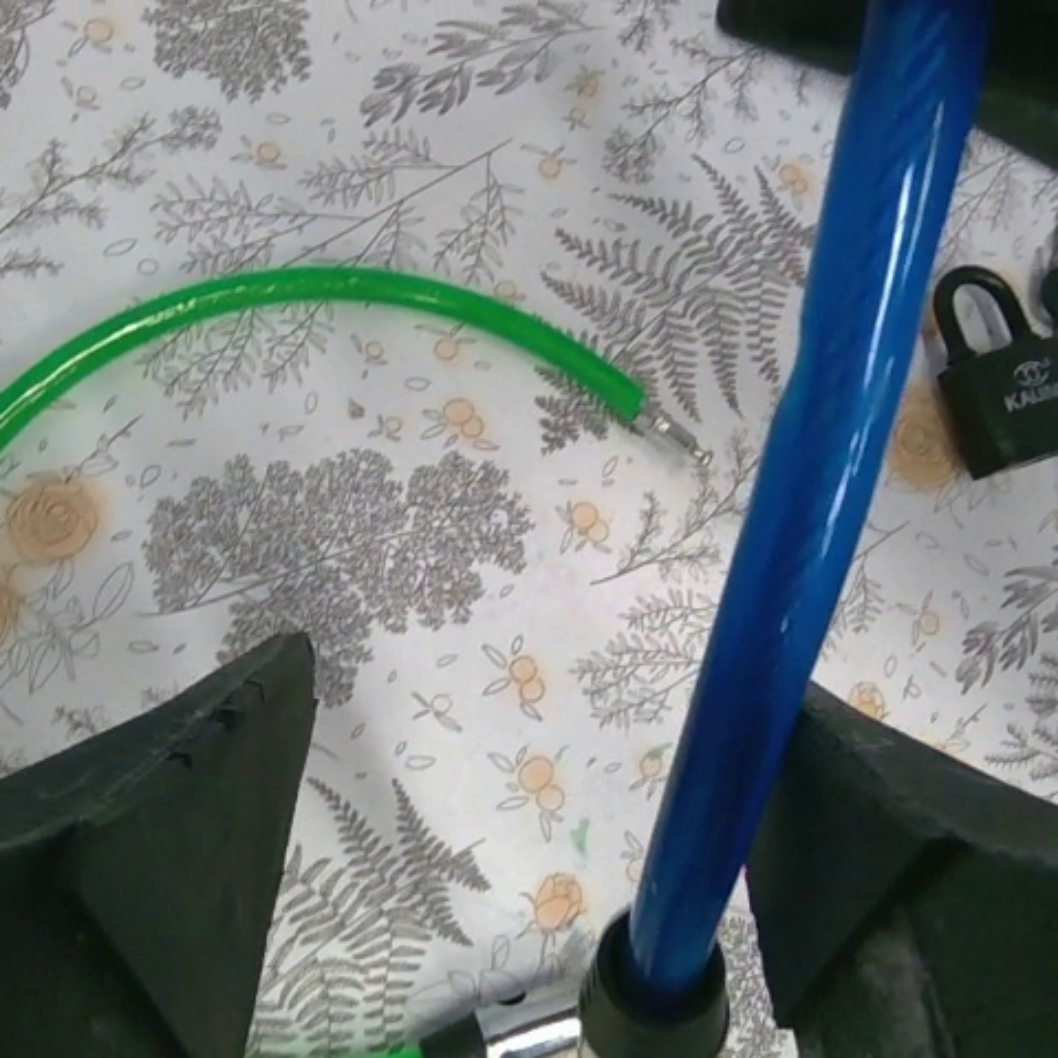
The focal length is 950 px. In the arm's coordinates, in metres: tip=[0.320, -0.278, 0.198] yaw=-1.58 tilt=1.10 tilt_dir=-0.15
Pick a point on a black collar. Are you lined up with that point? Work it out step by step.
Black collar: at (655, 1003)
Going straight down, the gripper lands at: (379, 702)
Offset right in the image ≈ 0.010 m
Offset up in the image ≈ -0.045 m
Image right, in the arm's axes = (cos(yaw), sin(yaw)) = (cos(-1.58), sin(-1.58)) = (-0.009, -1.000)
Image up, in the arm's axes = (-sin(yaw), cos(yaw)) = (1.000, -0.009)
Move = offset right × image right + offset up × image up = 0.010 × (-0.009, -1.000) + (-0.045) × (1.000, -0.009) = (-0.045, -0.010) m
Target = tip + move = (0.320, -0.278) + (-0.045, -0.010) = (0.275, -0.288) m
Distance to move = √((-0.045)² + (-0.010)²) = 0.046 m
Lined up (within 0.02 m)? 0.046 ≥ 0.02, so no
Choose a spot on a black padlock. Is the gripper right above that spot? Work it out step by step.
Black padlock: at (1021, 386)
Going straight down, the gripper lands at: (379, 702)
Offset right in the image ≈ 0.250 m
Offset up in the image ≈ 0.126 m
Image right, in the arm's axes = (cos(yaw), sin(yaw)) = (cos(-1.58), sin(-1.58)) = (-0.009, -1.000)
Image up, in the arm's axes = (-sin(yaw), cos(yaw)) = (1.000, -0.009)
Move = offset right × image right + offset up × image up = 0.250 × (-0.009, -1.000) + 0.126 × (1.000, -0.009) = (0.124, -0.251) m
Target = tip + move = (0.320, -0.278) + (0.124, -0.251) = (0.444, -0.529) m
Distance to move = √(0.124² + (-0.251)²) = 0.280 m
Lined up (within 0.02 m)? 0.280 ≥ 0.02, so no
